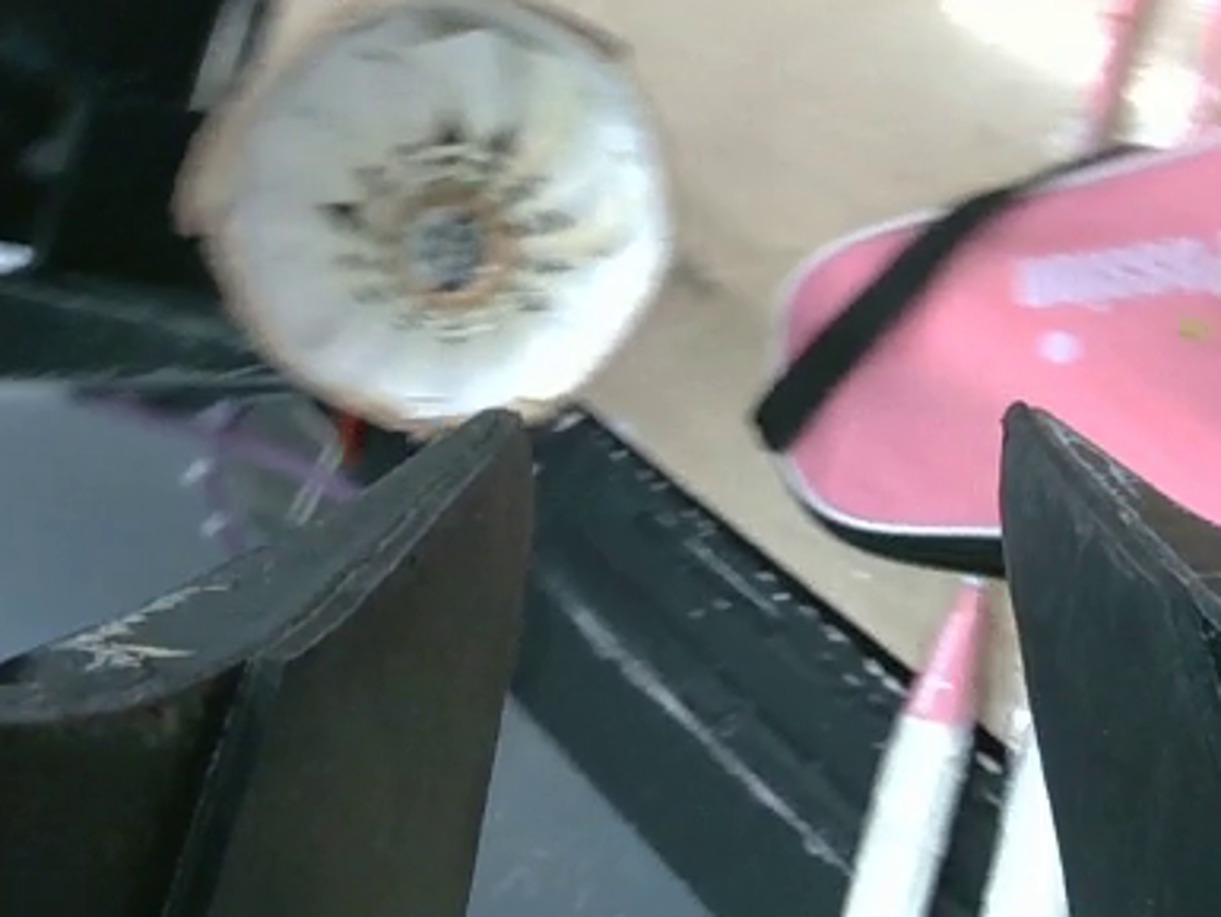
Once the photo is flipped left to right, which side of the frame holds the white shuttlecock, right or left? -> right
In a list sorted by increasing x-coordinate, would an object exactly at the image centre come after or before the white shuttlecock? -> after
